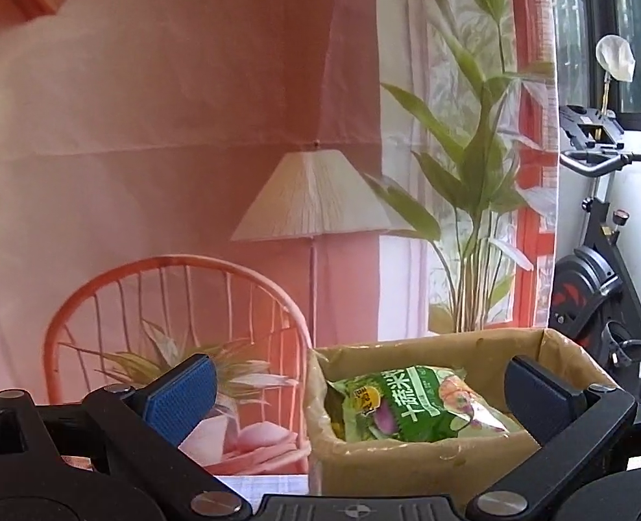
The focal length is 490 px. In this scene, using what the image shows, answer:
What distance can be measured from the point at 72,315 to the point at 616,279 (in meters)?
1.431

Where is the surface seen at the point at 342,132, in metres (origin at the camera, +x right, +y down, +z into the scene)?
(0.030, -0.179, 0.662)

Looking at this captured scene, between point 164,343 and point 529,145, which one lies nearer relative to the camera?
point 164,343

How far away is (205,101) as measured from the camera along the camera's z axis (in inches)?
23.14

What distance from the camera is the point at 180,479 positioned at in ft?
0.223

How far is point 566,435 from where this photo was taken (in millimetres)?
75

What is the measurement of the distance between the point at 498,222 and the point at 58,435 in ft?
2.621

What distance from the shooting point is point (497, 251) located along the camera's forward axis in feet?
2.635

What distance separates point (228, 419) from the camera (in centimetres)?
70.0

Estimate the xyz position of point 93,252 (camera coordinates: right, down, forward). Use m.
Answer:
(-0.294, -0.009, 0.578)

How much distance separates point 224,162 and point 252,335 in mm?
245

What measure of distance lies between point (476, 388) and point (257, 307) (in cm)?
31.7

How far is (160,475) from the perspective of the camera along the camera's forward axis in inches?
2.70

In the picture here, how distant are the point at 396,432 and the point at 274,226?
0.344m

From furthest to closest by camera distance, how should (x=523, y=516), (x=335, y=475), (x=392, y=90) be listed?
(x=392, y=90) > (x=335, y=475) > (x=523, y=516)

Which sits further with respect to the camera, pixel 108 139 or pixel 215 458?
pixel 215 458

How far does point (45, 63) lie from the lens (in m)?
0.501

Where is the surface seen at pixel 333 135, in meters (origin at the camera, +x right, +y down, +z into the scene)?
(0.017, -0.173, 0.658)

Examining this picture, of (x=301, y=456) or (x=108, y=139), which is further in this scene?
(x=301, y=456)

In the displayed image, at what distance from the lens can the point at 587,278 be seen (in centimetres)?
143.8

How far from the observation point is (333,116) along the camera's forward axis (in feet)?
2.137

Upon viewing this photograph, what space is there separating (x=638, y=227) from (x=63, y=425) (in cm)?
183.9

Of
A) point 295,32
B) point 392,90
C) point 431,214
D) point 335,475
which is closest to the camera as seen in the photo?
point 335,475
